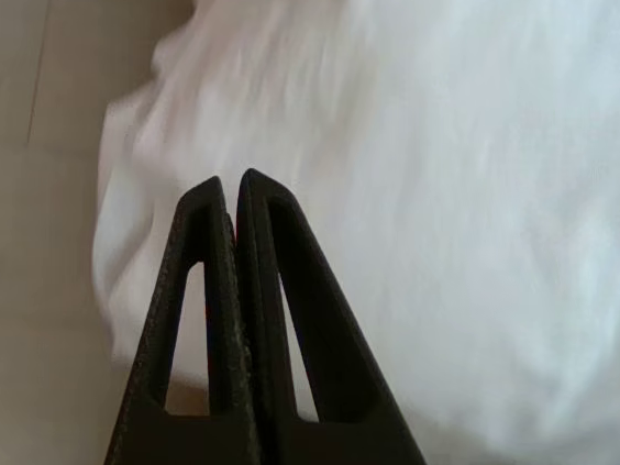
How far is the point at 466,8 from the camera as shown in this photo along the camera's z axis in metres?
0.29

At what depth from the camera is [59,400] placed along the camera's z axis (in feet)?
2.60

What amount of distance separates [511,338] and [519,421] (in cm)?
7.4

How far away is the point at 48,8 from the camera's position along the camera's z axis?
2.600 feet

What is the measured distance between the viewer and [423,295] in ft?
1.12

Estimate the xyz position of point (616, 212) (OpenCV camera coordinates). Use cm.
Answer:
(12.8, -0.8, 33.6)

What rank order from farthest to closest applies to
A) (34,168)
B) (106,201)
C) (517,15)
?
(34,168) > (106,201) > (517,15)

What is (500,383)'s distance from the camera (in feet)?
1.26

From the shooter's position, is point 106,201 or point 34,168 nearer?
point 106,201

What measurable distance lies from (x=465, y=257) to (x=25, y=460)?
0.64m

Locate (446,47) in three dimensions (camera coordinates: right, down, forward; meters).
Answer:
(0.051, -0.071, 0.291)

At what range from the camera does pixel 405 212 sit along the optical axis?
32.0cm

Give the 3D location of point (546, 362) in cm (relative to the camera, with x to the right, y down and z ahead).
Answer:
(11.4, 6.4, 37.9)

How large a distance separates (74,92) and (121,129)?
495 millimetres

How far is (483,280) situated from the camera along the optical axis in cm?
34.3

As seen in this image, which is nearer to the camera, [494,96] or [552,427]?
[494,96]

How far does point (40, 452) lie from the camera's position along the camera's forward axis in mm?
785

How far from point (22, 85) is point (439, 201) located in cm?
61.9

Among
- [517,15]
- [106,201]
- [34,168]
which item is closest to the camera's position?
[517,15]

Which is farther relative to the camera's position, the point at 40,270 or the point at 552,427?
the point at 40,270

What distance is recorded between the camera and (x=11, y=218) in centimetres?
77.4

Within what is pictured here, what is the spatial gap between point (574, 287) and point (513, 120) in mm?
92

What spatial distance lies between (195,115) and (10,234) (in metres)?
0.54
